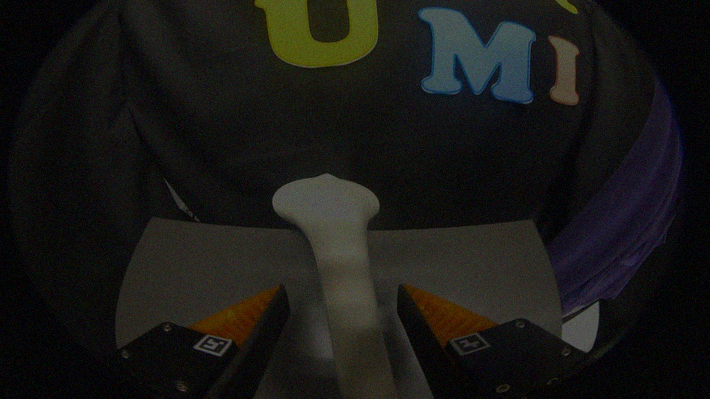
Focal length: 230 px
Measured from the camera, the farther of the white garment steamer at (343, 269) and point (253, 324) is the white garment steamer at (343, 269).
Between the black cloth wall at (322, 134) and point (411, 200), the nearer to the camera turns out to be the black cloth wall at (322, 134).
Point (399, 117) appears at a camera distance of 631 millimetres.
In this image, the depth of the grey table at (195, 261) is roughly 220 millimetres.
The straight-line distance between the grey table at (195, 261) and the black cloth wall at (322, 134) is 530 millimetres.
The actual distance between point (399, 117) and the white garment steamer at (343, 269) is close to 584 millimetres.
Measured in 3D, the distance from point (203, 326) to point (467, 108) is 763 millimetres.
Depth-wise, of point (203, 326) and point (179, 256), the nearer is point (203, 326).
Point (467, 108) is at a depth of 593 millimetres.
